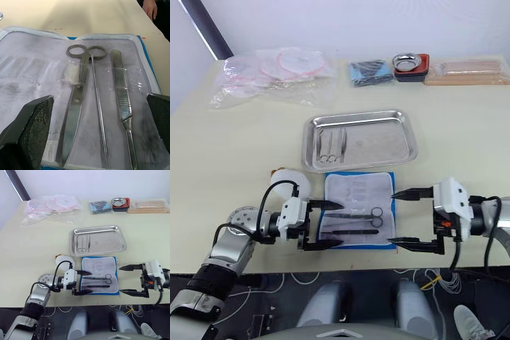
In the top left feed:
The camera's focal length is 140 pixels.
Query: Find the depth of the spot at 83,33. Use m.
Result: 0.204 meters
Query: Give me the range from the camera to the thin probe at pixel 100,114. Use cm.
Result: 9.7 centimeters
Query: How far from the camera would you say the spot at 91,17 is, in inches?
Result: 10.1 inches
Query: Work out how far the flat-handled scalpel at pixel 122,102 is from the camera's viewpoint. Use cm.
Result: 10.2 centimeters
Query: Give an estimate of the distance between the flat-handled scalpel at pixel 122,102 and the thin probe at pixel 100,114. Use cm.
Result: 1.9 centimeters
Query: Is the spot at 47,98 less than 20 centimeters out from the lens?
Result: Yes
